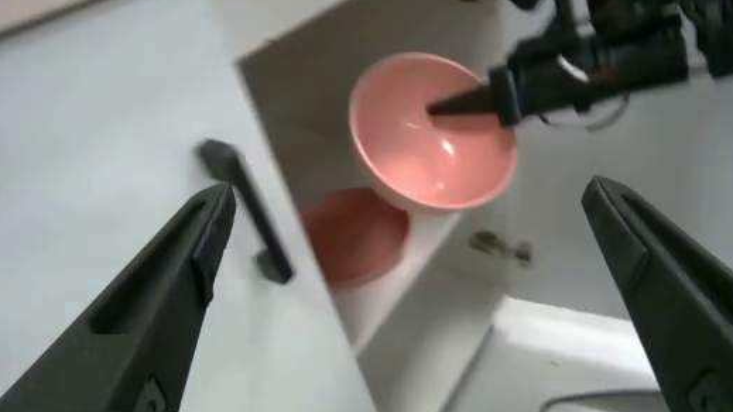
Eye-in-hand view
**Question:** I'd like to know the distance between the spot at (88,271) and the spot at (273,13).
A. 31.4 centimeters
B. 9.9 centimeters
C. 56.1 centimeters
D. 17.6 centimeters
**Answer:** D.

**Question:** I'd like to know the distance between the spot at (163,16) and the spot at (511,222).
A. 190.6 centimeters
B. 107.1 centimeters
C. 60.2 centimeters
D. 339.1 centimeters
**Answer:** C.

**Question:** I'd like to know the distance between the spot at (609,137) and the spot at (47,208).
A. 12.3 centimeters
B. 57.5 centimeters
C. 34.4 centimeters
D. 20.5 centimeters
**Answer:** B.

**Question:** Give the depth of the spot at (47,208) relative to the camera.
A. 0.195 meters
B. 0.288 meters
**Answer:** A.

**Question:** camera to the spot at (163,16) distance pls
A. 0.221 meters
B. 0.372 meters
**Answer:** A.

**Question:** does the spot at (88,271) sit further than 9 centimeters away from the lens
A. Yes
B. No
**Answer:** A.

